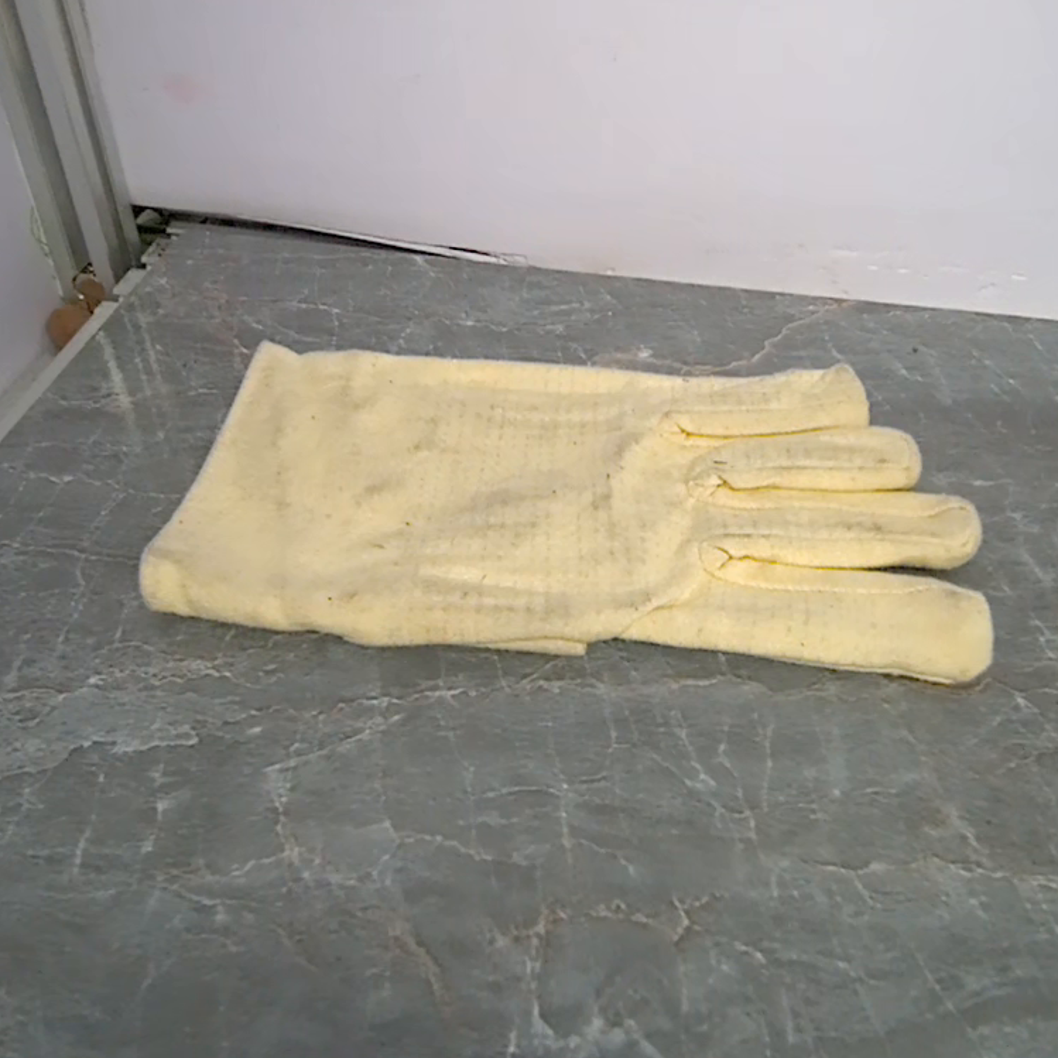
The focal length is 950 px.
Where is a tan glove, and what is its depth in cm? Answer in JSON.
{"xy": [420, 502], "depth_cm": 30.3}
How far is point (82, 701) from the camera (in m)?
0.251
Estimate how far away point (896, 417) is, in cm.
36.2
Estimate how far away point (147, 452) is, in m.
0.325
